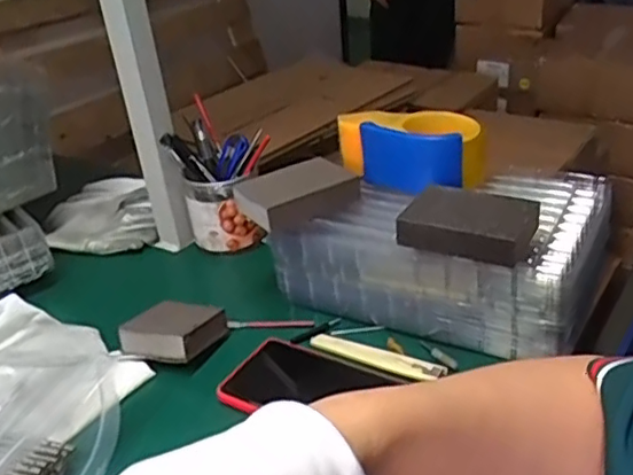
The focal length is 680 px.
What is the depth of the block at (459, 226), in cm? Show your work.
Endpoints: (403, 210), (534, 236)
Actual size ≈ 11.0 cm
Apparent size = sqrt((534 - 403)^2 + (236 - 210)^2) = 134 px
Distance from the camera = focal length * actual size / apparent size = 680 * 11.0 / 134 = 55.8 cm
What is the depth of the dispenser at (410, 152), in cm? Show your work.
Endpoints: (339, 148), (485, 148)
Actual size ≈ 14.4 cm
Apparent size = 485 - 339 = 146 px
Distance from the camera = focal length * actual size / apparent size = 680 * 14.4 / 146 = 67.1 cm
